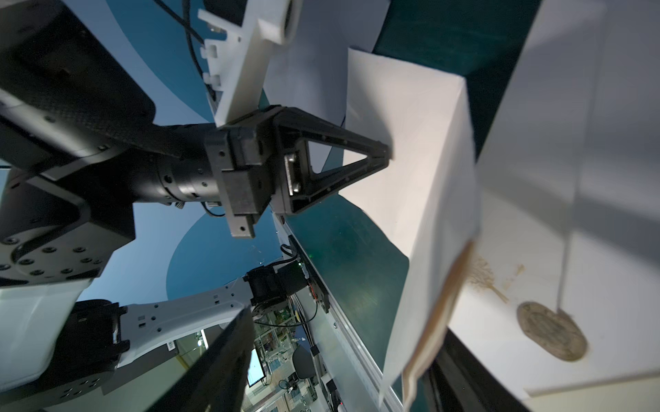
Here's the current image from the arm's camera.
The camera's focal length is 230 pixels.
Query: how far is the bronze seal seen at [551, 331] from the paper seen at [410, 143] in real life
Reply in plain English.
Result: Measured point to point, the paper seen at [410, 143] and the bronze seal seen at [551, 331] are 110 mm apart.
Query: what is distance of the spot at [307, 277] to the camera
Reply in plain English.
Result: The camera depth at the spot at [307, 277] is 516 mm.
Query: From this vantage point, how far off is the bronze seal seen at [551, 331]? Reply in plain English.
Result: In camera coordinates, the bronze seal seen at [551, 331] has a depth of 106 mm.
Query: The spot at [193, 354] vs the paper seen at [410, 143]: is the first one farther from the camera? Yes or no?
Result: Yes
